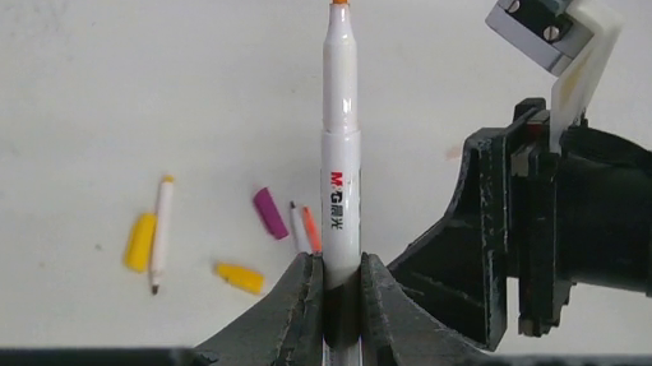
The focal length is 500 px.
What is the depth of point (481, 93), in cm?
53.1
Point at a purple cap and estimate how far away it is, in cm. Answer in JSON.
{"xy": [263, 203], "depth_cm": 39.1}
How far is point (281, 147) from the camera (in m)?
0.42
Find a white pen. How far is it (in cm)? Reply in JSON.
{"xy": [340, 120], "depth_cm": 12.0}
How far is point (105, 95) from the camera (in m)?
0.38
